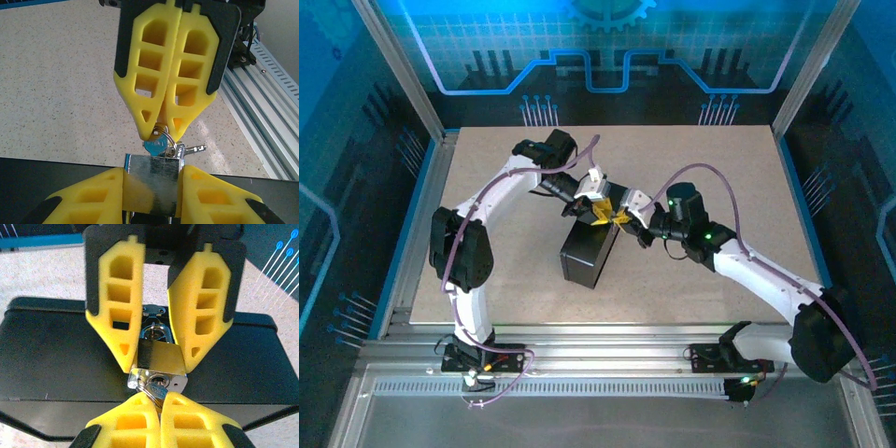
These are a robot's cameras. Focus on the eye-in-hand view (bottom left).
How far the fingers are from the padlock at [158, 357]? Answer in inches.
approx 0.9 in
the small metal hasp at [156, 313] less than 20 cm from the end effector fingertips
yes
